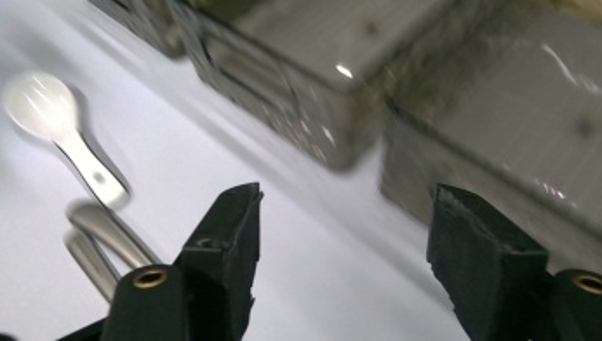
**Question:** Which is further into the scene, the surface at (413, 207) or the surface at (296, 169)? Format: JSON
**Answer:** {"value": "surface at (296, 169)"}

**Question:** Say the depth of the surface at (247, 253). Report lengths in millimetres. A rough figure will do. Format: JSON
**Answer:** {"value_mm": 85}

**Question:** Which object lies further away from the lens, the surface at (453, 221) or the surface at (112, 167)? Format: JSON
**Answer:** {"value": "surface at (112, 167)"}

